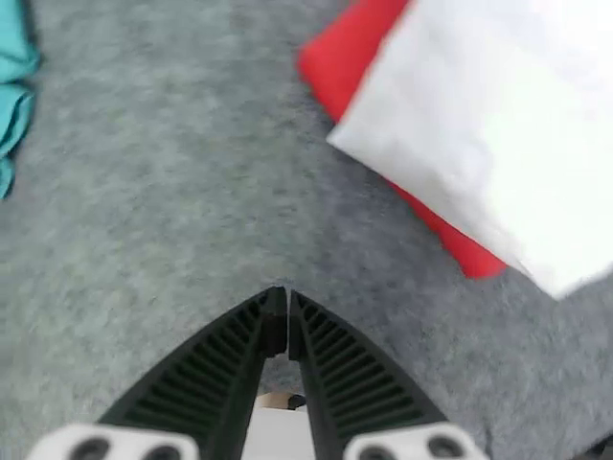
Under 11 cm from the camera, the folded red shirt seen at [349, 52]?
no
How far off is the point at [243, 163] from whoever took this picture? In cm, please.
The camera is 23.8 cm from the point at [243, 163].
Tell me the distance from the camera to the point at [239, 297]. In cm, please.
Approximately 24.4 cm.
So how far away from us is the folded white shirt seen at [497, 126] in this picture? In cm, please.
Maybe 18.2 cm.
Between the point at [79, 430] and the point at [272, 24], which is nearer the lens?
It looks like the point at [79, 430] is nearer.
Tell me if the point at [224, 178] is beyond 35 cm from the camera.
no
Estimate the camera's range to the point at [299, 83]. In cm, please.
Approximately 23.5 cm.
